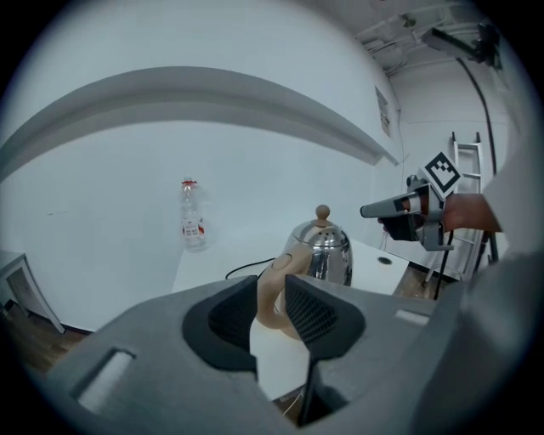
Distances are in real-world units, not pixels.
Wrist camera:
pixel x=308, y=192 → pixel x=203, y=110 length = 72.0 cm
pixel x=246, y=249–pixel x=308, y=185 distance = 54.3 cm
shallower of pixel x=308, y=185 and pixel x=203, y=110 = pixel x=203, y=110
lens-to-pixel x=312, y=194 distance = 81.4 cm
